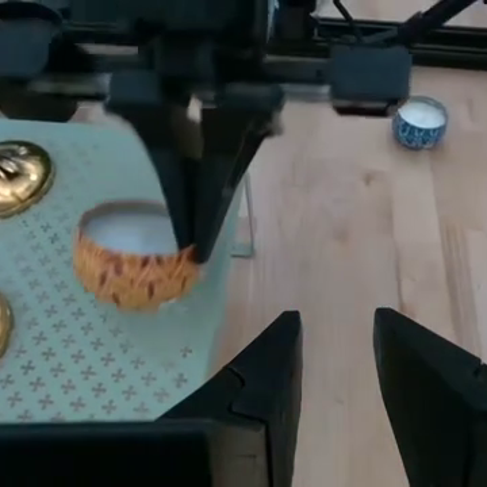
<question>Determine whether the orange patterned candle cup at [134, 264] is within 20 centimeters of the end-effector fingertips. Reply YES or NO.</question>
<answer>YES.</answer>
